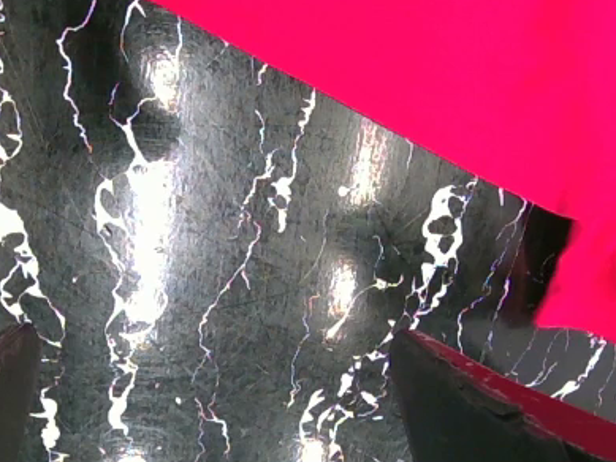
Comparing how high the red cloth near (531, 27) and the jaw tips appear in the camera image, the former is higher.
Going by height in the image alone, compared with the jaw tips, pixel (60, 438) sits lower.
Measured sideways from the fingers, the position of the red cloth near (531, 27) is 14.3 centimeters right.
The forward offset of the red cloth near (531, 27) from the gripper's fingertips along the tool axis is 18.4 centimeters.
